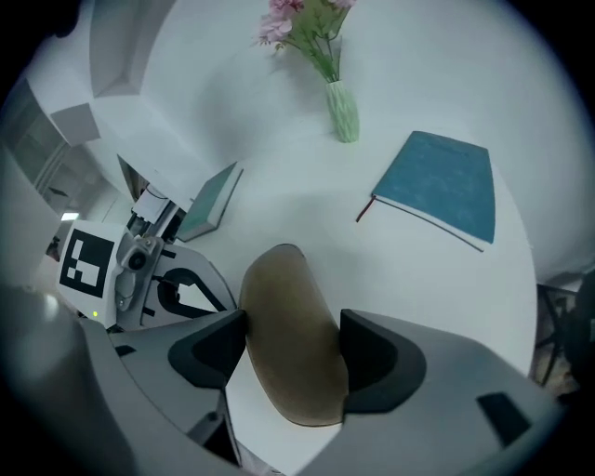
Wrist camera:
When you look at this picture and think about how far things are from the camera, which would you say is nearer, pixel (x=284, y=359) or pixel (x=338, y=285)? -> pixel (x=284, y=359)
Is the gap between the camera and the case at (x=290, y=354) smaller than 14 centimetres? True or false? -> true
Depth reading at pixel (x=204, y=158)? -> 54.3 centimetres
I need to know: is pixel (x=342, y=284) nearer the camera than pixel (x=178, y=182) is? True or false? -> true
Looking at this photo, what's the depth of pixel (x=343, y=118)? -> 21.1 centimetres
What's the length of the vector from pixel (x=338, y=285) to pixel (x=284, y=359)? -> 9.4 centimetres
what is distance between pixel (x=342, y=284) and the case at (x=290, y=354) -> 9.3 centimetres
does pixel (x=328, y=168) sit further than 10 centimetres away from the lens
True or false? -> true
